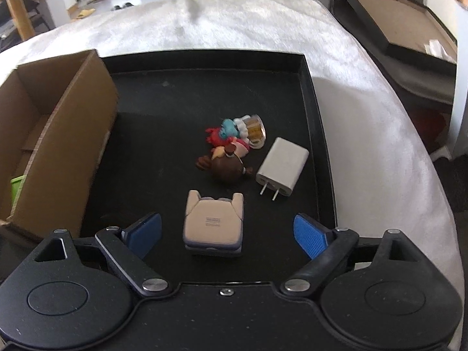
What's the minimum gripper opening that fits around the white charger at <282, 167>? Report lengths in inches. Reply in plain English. From the image, the width of the white charger at <282, 167> is estimated at 1.3 inches.
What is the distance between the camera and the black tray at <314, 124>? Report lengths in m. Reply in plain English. In this image, the depth of the black tray at <314, 124> is roughly 0.230 metres.
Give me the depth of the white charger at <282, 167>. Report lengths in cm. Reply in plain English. The white charger at <282, 167> is at a depth of 20.2 centimetres.
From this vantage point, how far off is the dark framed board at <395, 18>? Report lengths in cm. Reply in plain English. Looking through the camera, the dark framed board at <395, 18> is about 43.9 centimetres away.
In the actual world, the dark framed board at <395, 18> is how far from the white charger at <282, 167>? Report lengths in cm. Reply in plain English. As the crow flies, the dark framed board at <395, 18> to the white charger at <282, 167> is 59.2 centimetres.
